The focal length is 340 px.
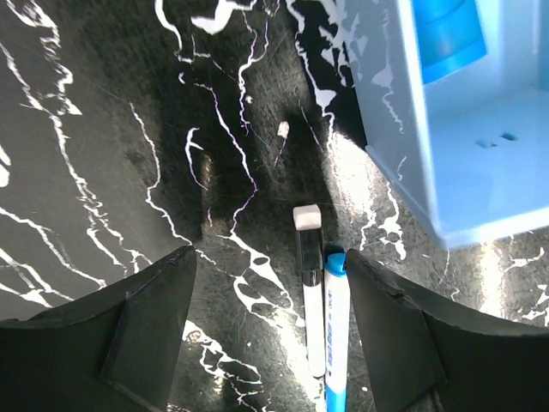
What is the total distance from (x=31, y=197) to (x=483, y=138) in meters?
0.181

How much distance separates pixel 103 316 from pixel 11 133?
109 millimetres

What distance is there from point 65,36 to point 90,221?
76mm

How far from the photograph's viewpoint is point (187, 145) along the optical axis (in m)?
0.140

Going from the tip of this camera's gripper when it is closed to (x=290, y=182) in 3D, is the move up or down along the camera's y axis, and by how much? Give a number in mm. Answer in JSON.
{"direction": "up", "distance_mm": 31}

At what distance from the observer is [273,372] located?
20.3 centimetres

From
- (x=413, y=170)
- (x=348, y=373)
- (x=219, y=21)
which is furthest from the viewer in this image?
(x=348, y=373)

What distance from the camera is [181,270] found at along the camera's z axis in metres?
0.123

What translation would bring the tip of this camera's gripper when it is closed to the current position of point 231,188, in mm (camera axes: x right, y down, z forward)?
(-18, -29, 1)

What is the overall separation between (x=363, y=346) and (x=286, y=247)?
6.0 cm

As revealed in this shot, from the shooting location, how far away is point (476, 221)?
0.253 ft

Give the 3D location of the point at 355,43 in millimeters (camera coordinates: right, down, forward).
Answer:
(26, -54, 109)

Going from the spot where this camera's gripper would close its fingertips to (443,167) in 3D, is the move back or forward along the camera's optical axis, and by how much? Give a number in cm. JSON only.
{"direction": "back", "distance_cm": 4.9}

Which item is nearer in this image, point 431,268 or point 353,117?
point 353,117

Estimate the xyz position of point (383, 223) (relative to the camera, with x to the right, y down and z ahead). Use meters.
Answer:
(0.053, 0.007, 0.163)

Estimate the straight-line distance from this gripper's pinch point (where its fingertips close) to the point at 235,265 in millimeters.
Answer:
27

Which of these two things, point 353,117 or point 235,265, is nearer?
point 353,117

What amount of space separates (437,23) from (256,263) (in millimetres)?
123

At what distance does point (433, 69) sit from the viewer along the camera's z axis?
0.375 ft

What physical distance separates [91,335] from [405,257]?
0.150 m

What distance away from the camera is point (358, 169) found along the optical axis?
0.491 ft

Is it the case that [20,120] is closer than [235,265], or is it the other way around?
[20,120]

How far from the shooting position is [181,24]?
0.121 meters

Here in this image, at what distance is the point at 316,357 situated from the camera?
0.190 meters

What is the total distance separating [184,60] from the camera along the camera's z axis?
12.6cm

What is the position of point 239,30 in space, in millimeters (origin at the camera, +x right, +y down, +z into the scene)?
(-13, -66, 123)

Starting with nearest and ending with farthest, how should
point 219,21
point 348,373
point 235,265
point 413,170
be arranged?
1. point 413,170
2. point 219,21
3. point 235,265
4. point 348,373
